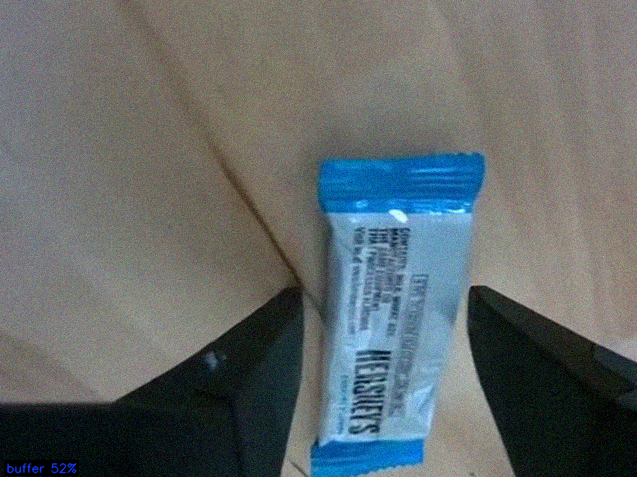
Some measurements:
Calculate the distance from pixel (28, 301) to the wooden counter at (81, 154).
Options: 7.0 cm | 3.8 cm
3.8 cm

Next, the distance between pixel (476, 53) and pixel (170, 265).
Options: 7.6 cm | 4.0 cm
7.6 cm

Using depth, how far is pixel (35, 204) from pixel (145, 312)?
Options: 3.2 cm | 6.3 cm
3.2 cm

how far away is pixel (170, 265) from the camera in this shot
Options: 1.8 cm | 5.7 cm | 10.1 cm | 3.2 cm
10.1 cm

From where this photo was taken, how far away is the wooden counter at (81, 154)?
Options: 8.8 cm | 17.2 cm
8.8 cm

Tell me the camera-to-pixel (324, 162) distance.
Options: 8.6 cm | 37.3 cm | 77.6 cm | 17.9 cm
8.6 cm

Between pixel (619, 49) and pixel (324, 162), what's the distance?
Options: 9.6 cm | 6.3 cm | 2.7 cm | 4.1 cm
6.3 cm

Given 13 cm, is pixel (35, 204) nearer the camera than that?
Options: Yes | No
Yes

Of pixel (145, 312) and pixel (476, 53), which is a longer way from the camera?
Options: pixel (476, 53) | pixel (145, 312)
pixel (145, 312)

